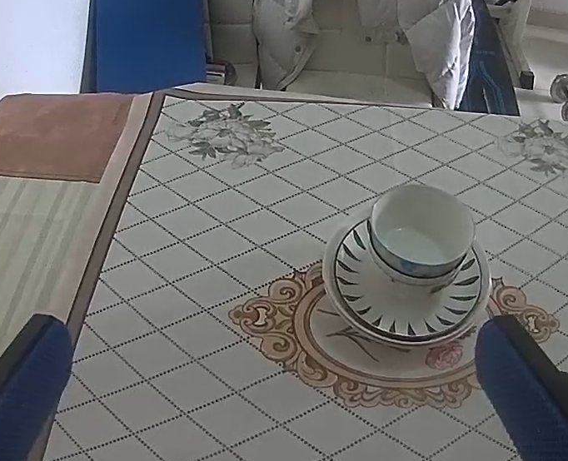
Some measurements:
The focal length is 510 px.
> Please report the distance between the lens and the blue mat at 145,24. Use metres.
1.178
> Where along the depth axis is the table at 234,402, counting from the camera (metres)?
0.532
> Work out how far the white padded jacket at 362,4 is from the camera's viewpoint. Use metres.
1.185
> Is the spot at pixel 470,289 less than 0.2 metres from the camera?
No.
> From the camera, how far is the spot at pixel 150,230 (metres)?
0.677
